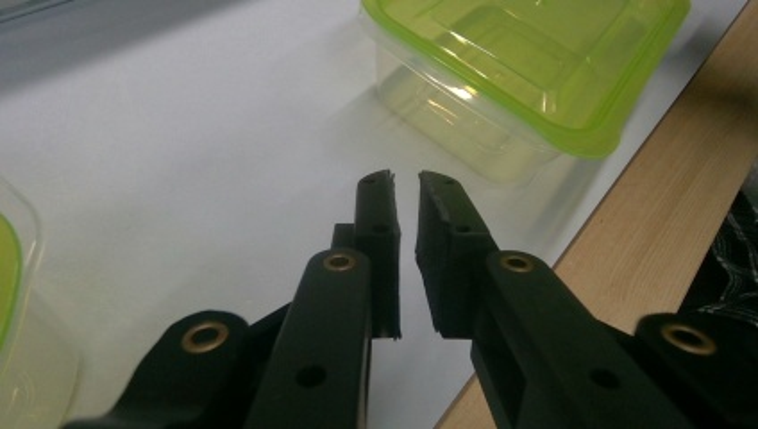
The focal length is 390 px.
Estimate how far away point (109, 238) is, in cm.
13.7
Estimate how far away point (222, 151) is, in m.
0.16
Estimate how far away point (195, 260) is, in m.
0.14
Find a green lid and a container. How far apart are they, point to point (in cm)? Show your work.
Green lid: at (9, 242), depth ≈ 13.1 cm
Container: at (513, 75), depth ≈ 21.9 cm
Difference across the image ≈ 22.0 cm
Depth difference = 21.9 - 13.1 = 8.8 cm
Distance = sqrt(difference across the image^2 + depth difference^2) = sqrt(22.0^2 + 8.8^2) = 23.7 cm
